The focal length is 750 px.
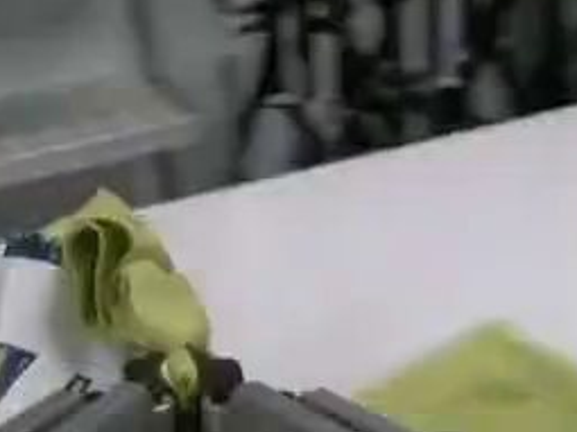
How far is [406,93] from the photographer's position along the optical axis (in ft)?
4.56

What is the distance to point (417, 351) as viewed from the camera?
0.43 meters

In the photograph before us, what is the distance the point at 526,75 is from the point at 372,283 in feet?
4.18

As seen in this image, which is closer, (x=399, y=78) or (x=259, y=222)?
(x=259, y=222)

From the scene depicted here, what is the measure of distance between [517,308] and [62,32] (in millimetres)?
1072

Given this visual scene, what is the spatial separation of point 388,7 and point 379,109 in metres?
0.17

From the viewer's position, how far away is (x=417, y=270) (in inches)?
20.31

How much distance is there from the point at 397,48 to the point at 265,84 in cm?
23.6

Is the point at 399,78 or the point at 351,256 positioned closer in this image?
the point at 351,256

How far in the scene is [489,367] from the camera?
15.81 inches

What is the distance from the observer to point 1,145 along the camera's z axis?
3.491ft

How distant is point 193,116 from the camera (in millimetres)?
1089

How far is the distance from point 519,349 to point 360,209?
0.706ft

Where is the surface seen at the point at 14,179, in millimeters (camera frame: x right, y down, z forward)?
(-385, -51, 1006)

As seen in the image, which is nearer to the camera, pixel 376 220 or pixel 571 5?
pixel 376 220

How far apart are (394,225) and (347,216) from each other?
0.04 metres

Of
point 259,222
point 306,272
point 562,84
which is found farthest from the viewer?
point 562,84

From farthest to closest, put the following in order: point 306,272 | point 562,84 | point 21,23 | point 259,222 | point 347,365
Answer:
point 562,84 > point 21,23 > point 259,222 > point 306,272 > point 347,365

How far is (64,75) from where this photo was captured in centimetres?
133.4

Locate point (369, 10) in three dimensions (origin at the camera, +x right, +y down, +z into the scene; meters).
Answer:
(0.134, -0.356, 1.331)

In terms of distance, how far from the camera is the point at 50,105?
1.23 m

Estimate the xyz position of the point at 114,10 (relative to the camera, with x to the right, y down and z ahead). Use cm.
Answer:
(-32.0, -38.0, 133.4)

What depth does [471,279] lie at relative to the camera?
1.640 feet
